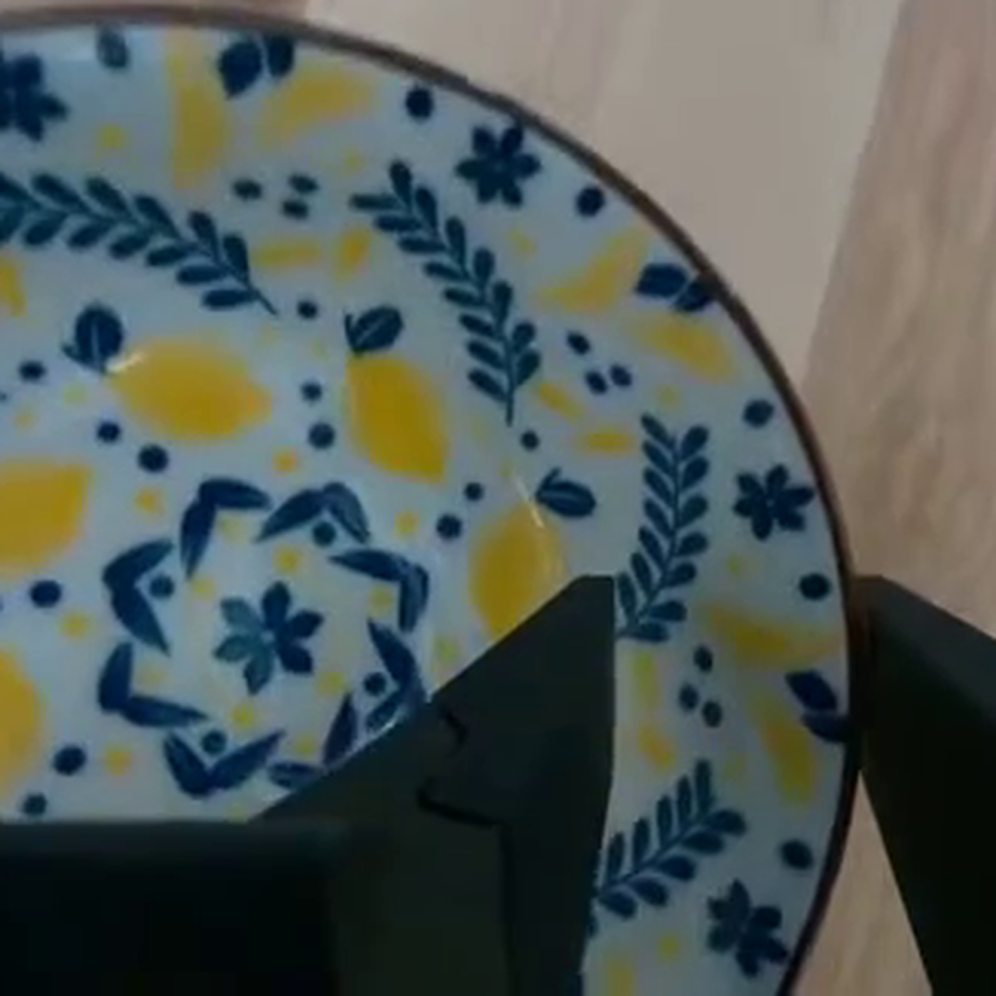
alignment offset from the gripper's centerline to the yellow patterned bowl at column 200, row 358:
6.2 cm to the left / 2.7 cm up.
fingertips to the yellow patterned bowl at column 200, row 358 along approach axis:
1.5 cm.
